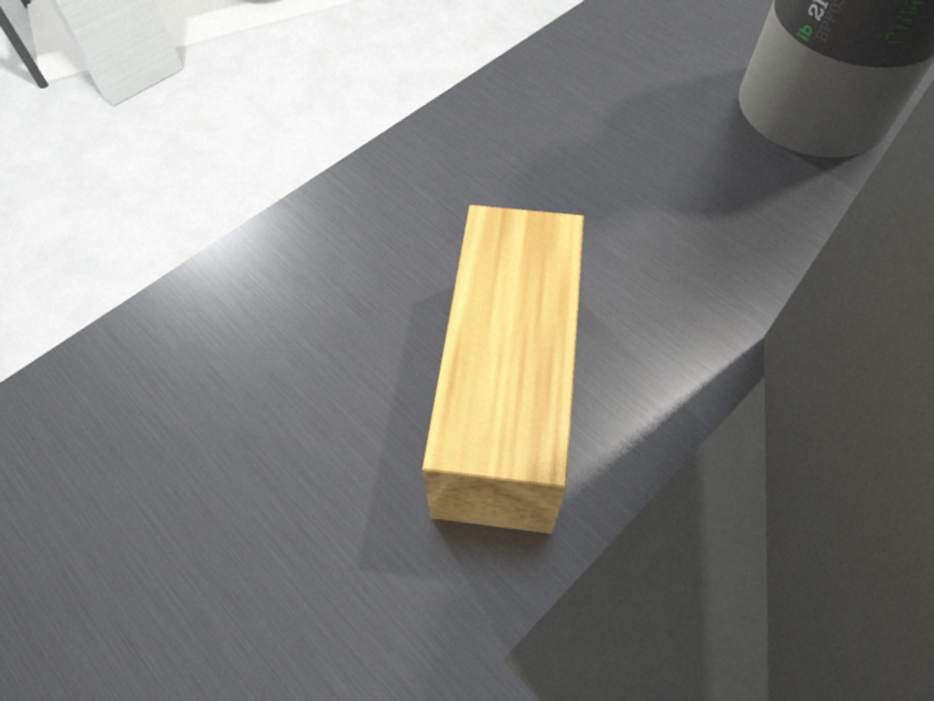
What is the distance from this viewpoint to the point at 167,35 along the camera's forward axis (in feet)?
4.04

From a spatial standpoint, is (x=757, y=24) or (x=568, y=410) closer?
(x=568, y=410)

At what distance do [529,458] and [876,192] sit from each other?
101mm

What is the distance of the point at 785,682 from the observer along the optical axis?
164 millimetres

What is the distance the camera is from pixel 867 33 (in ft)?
0.74

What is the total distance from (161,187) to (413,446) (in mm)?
1089

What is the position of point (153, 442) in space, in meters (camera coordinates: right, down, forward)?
(-0.095, 0.028, 0.210)

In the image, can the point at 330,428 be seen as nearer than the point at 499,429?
No

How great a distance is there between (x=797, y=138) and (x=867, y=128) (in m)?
0.02

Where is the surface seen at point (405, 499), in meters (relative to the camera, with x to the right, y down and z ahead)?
(-0.018, 0.043, 0.200)

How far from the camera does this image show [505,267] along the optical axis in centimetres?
19.6

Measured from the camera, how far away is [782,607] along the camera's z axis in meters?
0.17

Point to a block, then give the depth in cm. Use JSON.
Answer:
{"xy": [507, 373], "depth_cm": 17.9}

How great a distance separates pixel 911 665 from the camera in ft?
0.38

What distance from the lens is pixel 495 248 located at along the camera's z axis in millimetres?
200

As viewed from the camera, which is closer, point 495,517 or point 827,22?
point 495,517

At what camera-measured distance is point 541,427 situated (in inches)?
6.71

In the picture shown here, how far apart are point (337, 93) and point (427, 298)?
1.13 meters
